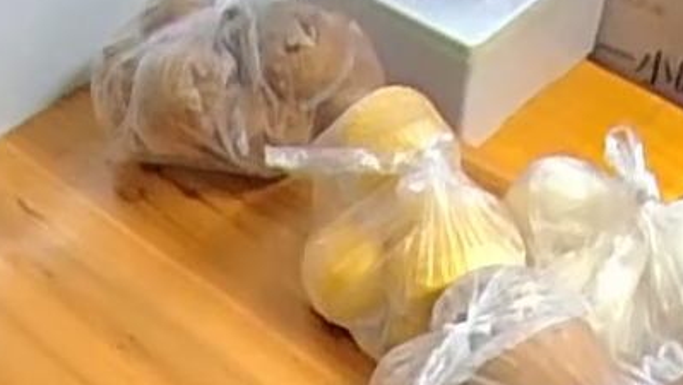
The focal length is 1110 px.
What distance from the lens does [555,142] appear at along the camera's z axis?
1276 millimetres

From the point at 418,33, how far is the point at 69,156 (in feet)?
1.326

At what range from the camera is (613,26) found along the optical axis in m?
1.260

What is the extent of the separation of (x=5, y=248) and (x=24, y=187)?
7.6cm

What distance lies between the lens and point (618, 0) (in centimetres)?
122.3

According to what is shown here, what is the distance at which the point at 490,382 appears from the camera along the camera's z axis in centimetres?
47.0

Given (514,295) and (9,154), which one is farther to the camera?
(9,154)

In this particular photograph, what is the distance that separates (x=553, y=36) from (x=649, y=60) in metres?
0.147

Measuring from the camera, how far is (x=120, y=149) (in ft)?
3.271

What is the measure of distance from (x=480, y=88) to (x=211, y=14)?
31.0 centimetres

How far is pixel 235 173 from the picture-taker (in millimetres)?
1002

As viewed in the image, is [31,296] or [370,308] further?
[31,296]

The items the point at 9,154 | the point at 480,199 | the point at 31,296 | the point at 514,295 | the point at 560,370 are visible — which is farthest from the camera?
the point at 9,154

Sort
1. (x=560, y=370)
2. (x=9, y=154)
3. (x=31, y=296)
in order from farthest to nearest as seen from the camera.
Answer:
(x=9, y=154)
(x=31, y=296)
(x=560, y=370)

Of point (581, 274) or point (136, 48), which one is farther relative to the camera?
point (136, 48)

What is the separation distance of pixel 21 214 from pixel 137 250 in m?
0.127

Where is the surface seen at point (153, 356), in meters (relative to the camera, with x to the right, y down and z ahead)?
(-0.150, 0.131, 0.874)

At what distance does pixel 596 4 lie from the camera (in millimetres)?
1213

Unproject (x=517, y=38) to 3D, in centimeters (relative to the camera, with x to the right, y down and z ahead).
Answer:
(17.4, -15.3, 113.7)

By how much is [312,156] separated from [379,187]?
5.5 centimetres

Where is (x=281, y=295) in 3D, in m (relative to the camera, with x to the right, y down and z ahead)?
(-0.050, 0.086, 0.934)

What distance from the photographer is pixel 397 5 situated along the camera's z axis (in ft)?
3.755

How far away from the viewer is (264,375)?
86.8 cm
